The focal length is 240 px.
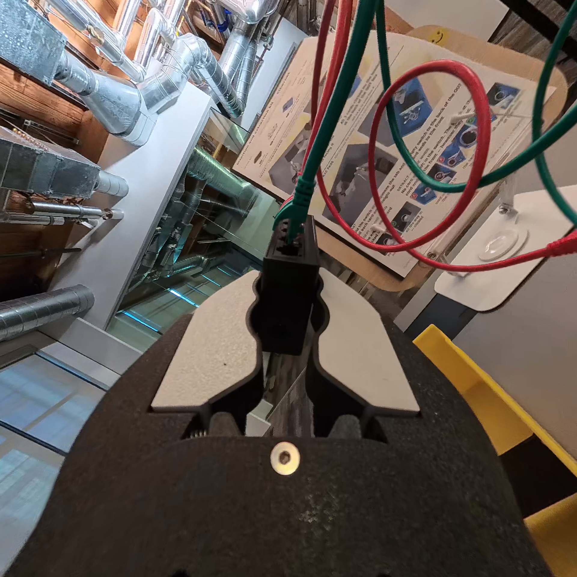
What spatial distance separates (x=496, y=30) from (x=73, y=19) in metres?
5.565

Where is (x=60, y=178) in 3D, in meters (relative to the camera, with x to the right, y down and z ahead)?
(-1.727, -0.835, 1.834)

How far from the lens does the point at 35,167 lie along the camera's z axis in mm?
1637

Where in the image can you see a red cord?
(431, 156)

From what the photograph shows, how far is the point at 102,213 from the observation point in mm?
2368

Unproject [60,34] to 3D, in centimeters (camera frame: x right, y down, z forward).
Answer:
(-135.4, -150.7, 143.8)

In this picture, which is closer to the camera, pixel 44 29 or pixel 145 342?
pixel 44 29

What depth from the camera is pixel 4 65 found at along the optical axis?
69.23 inches

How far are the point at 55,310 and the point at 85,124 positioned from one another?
1.921 metres

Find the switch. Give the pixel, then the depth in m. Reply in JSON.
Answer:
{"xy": [288, 281], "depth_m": 0.105}

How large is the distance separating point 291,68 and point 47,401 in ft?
11.268

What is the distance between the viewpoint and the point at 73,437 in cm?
227.1

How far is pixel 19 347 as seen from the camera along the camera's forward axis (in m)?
2.595

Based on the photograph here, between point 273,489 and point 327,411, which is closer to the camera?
point 273,489

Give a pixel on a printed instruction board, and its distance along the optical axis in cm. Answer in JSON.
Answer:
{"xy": [359, 131], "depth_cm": 37.5}

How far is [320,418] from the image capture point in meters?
0.434

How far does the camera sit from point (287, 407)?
2.945 m

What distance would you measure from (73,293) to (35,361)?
0.832m

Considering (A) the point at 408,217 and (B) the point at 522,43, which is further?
(B) the point at 522,43

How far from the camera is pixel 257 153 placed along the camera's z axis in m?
0.489
